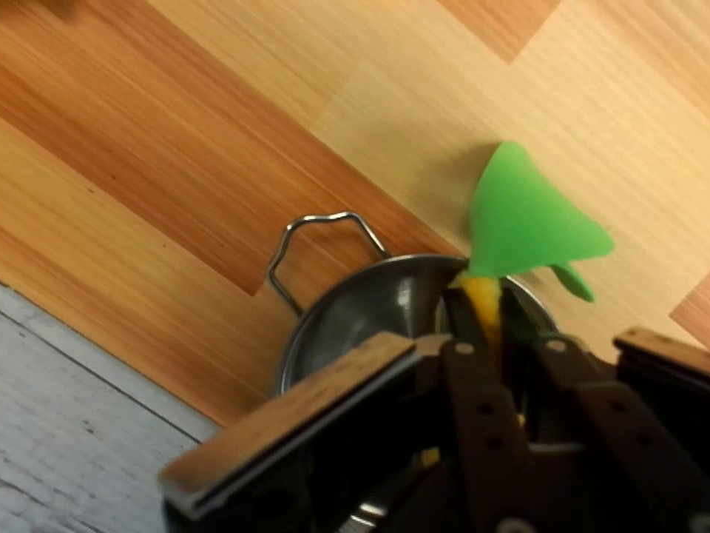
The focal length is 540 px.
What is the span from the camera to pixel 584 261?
0.21 m

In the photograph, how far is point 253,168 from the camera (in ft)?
0.66

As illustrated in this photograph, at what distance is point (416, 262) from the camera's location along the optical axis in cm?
19.9

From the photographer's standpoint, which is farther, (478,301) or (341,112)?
(341,112)

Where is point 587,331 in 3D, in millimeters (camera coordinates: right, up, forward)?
(95, -26, 215)

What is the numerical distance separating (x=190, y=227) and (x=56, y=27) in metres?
0.08

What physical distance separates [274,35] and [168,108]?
0.04m

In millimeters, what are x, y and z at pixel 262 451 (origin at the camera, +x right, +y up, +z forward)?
(-15, -31, 93)

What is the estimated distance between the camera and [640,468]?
0.253 ft

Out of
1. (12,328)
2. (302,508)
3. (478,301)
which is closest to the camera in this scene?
(302,508)

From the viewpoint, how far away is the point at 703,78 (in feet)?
0.64

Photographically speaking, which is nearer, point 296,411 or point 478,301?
point 296,411

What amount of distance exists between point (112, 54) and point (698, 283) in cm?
23.7

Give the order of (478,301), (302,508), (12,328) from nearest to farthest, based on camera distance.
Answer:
(302,508), (478,301), (12,328)

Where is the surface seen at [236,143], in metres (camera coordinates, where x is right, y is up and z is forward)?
(-0.042, 0.044, 0.198)

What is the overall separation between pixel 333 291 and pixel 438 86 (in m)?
0.08

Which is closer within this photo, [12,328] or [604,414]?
[604,414]

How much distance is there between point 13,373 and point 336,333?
0.347 feet

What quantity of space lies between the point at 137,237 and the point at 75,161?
0.03m

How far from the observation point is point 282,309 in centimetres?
20.8

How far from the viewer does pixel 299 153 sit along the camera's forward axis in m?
0.20

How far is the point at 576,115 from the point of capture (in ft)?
0.65

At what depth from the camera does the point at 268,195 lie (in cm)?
20.1
